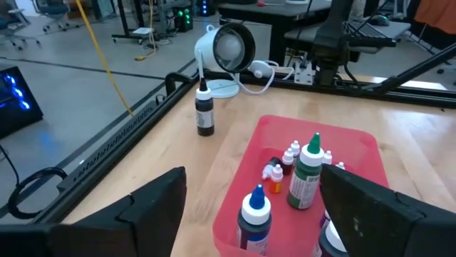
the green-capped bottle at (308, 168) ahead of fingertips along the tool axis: 15.2 cm
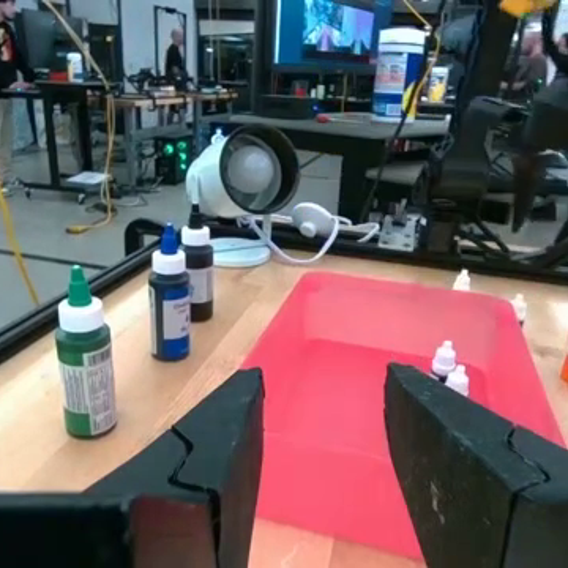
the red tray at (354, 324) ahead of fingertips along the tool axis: 33.6 cm
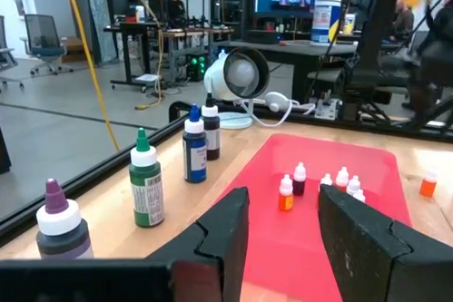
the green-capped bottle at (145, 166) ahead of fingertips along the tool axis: 19.4 cm
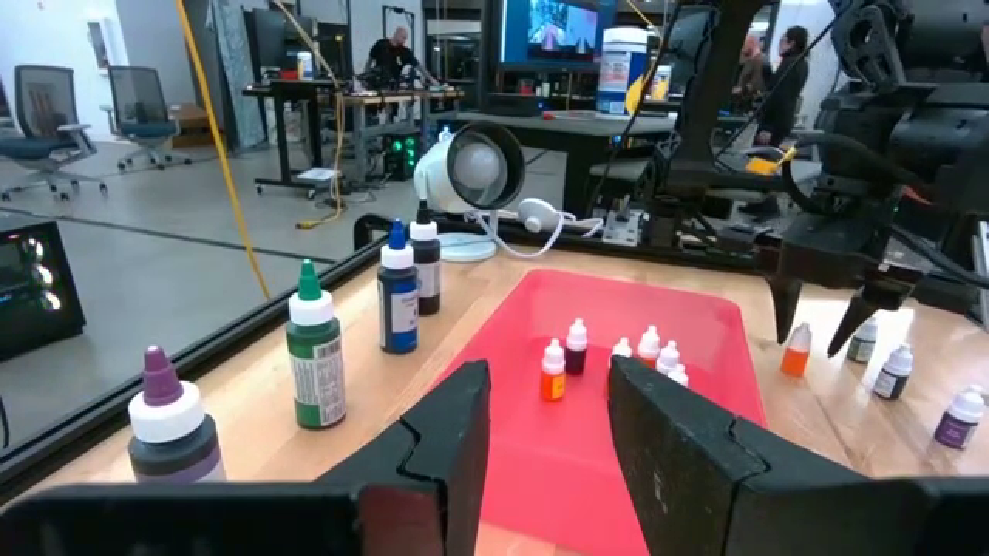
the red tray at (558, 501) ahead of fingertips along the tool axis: 11.2 cm
